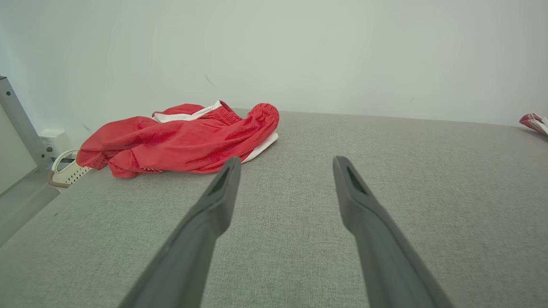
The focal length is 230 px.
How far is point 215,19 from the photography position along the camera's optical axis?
1.790 ft

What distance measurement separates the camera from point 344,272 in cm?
19.7

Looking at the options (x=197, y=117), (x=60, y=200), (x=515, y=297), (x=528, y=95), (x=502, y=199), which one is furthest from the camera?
(x=528, y=95)

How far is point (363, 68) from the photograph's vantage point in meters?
0.562

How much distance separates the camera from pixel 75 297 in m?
0.191

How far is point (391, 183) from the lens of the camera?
0.270 meters

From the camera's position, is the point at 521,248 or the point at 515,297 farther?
the point at 521,248

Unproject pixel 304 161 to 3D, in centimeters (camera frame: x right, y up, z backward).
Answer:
(3.9, -1.0, -30.8)

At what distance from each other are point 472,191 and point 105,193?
1.420 feet

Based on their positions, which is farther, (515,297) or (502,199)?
(502,199)

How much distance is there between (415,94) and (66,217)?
715 mm

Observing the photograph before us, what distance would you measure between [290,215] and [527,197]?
279mm

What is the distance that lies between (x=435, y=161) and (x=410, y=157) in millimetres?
32

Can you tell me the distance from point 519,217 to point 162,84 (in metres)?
0.749

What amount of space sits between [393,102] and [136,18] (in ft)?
2.272

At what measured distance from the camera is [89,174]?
332 mm

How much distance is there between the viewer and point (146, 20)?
0.562 meters

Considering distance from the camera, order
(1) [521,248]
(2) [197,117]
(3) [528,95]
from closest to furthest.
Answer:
1. (1) [521,248]
2. (2) [197,117]
3. (3) [528,95]

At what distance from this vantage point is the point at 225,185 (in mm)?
90

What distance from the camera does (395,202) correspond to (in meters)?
0.248

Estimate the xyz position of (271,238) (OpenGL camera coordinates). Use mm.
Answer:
(-3, -79, -223)

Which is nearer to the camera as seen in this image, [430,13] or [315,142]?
[315,142]

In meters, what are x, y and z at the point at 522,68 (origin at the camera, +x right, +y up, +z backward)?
(0.613, 0.210, -0.516)
